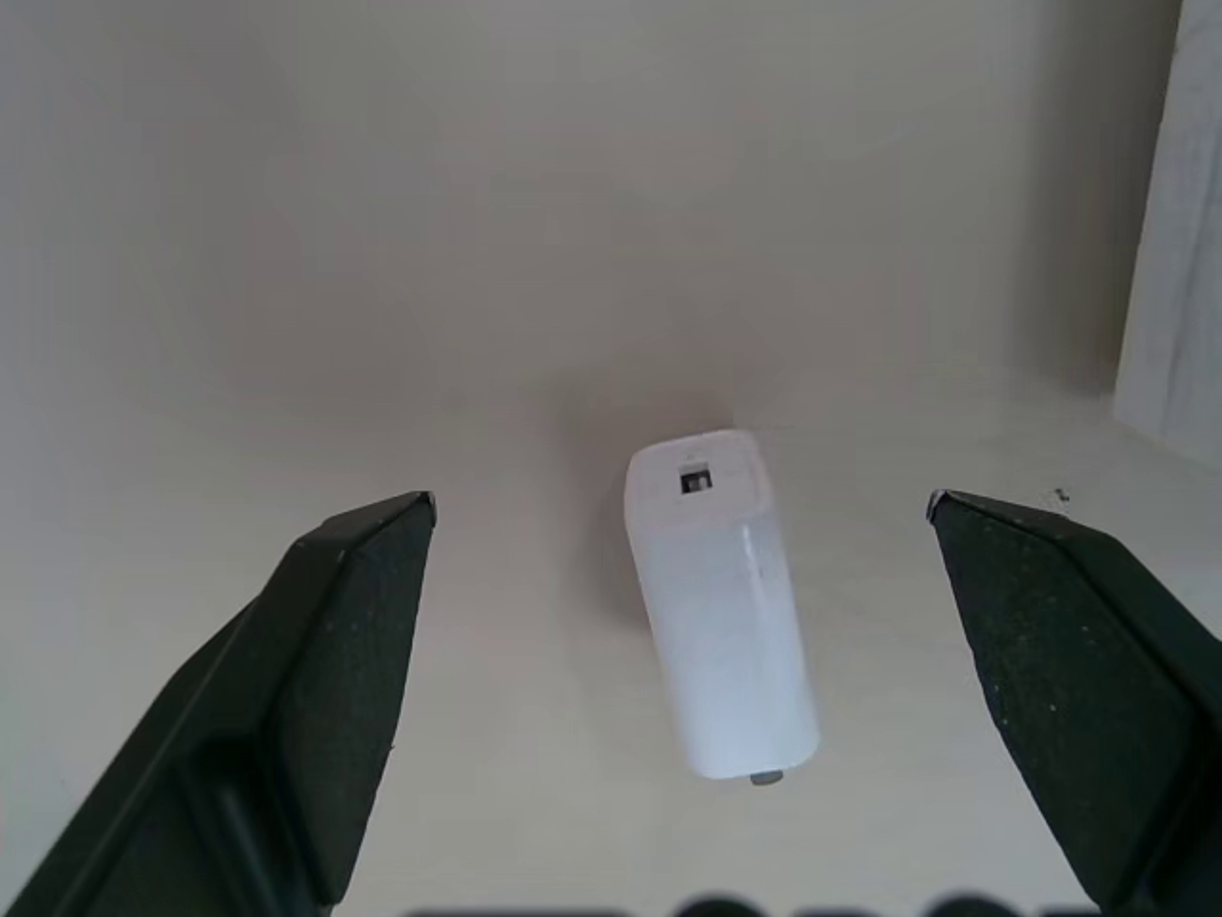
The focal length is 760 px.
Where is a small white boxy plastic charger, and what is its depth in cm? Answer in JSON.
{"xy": [697, 497], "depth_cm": 11.7}
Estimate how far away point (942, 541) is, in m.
0.104
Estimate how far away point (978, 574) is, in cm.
9.2
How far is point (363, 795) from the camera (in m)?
0.075
